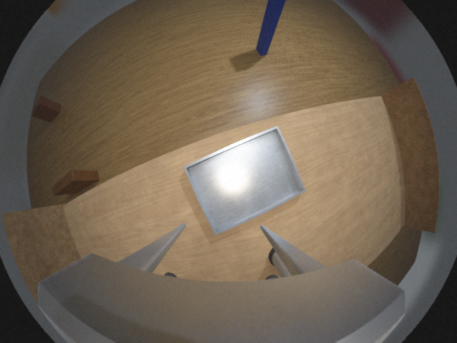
State whether the tray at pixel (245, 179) appears left or right of the gripper. -> right
Required end-effector translation to point (286, 167)? -> right 20.2 cm, then up 7.7 cm, then forward 31.5 cm
With 15 cm more along my pointing direction, would I still be short of point (213, 218)? True or false? -> true
I need to line up with point (253, 169). How far sideways? -> right 9.2 cm
